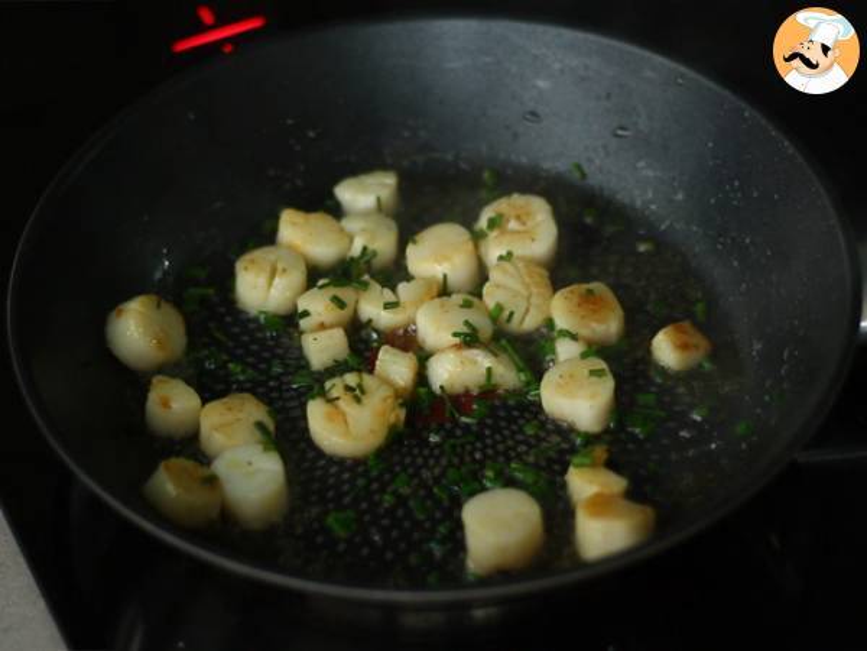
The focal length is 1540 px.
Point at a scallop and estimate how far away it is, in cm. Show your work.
Pixel: (354, 415)
Opposite edges: (311, 436), (396, 395)
Apparent size = sqrt((396 - 311)^2 + (436 - 395)^2) = 94 px
Real size: about 2.9 cm
Depth = focal length * real size / apparent size = 1540 * 2.9 / 94 = 47.5 cm
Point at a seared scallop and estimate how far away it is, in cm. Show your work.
Pixel: (146, 333)
Opposite edges: (106, 326), (185, 340)
Apparent size = sqrt((185 - 106)^2 + (340 - 326)^2) = 80 px
Real size: about 2.6 cm
Depth = focal length * real size / apparent size = 1540 * 2.6 / 80 = 50.0 cm
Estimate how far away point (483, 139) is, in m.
0.589
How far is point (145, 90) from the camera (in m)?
0.551
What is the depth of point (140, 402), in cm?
50.1
